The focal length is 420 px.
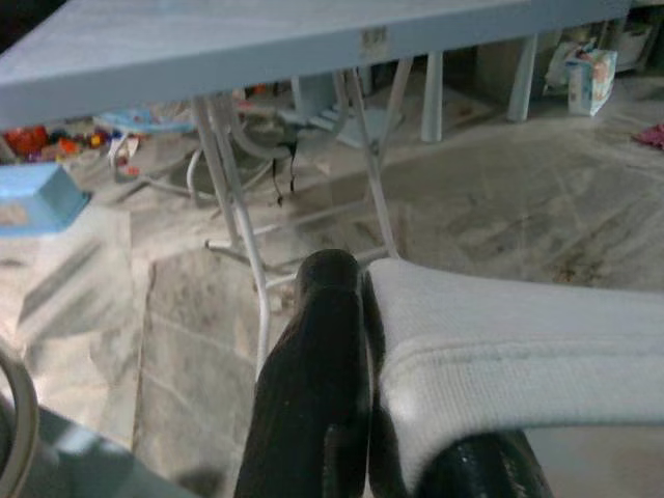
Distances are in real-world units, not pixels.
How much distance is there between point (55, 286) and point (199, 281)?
0.453 m

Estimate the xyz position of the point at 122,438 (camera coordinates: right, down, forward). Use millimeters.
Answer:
(-456, 402, 886)

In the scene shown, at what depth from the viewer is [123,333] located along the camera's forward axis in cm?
110.1

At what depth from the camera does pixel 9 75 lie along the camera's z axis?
0.377 meters

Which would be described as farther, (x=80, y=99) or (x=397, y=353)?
(x=80, y=99)

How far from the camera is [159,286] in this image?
4.019 ft

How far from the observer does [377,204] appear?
1.033 m

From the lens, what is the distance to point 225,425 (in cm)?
89.0

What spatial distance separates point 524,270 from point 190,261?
0.980m

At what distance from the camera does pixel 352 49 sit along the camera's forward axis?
447 millimetres

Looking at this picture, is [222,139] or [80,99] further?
[222,139]

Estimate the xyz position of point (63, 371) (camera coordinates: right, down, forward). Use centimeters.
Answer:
(-67.3, 30.3, 102.7)

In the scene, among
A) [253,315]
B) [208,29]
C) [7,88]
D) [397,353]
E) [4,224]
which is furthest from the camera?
[4,224]

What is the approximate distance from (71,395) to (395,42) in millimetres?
1027

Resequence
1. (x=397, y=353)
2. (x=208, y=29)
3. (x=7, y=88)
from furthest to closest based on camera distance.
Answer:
(x=208, y=29), (x=7, y=88), (x=397, y=353)

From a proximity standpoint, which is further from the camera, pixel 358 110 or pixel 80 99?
pixel 358 110

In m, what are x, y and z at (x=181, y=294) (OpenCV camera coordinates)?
(-0.447, 0.130, 1.195)

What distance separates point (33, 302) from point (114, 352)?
38.3cm

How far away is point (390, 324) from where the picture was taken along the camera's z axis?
2.75 inches

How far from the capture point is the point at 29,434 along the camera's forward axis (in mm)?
447

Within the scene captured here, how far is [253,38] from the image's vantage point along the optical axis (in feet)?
1.384

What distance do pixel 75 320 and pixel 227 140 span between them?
2.283 ft

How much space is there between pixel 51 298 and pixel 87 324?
0.198 metres
